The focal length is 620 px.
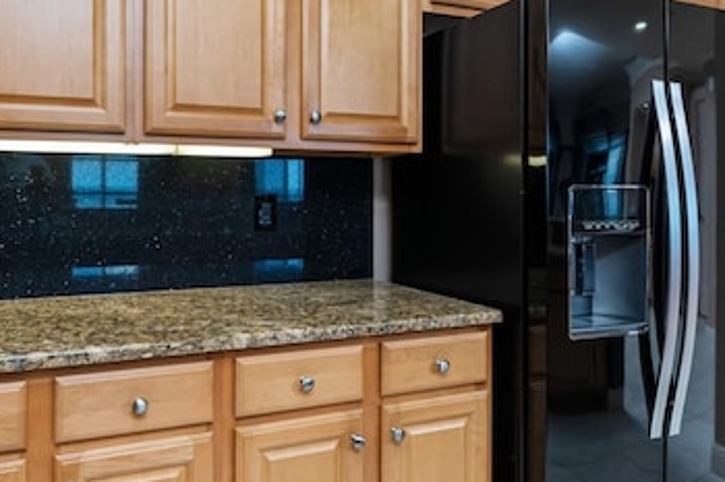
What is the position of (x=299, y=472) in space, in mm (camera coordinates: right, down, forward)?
(-167, 569, 1580)

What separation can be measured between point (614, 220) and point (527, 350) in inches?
16.7

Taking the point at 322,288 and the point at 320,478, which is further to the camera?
the point at 322,288

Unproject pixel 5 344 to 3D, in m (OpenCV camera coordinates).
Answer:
(-0.78, 0.23, 1.26)

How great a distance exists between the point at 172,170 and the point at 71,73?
53cm

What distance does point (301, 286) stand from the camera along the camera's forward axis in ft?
7.12

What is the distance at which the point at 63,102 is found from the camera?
1478 millimetres

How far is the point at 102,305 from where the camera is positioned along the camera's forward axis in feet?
5.67

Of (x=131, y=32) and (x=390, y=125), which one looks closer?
(x=131, y=32)

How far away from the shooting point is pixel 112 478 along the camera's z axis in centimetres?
133

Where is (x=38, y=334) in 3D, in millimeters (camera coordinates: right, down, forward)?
(-756, 219, 1361)

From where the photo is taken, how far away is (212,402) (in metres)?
1.44

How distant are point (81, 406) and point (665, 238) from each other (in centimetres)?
160

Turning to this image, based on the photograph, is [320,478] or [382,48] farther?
[382,48]

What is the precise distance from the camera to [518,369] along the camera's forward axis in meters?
1.85

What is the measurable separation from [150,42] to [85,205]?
57 centimetres

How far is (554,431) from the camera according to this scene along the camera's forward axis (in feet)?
5.96

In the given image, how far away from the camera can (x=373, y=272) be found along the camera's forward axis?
237 centimetres

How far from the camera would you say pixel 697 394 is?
2052mm

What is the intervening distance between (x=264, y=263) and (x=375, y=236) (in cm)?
45

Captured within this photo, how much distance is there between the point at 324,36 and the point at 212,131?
0.46 metres
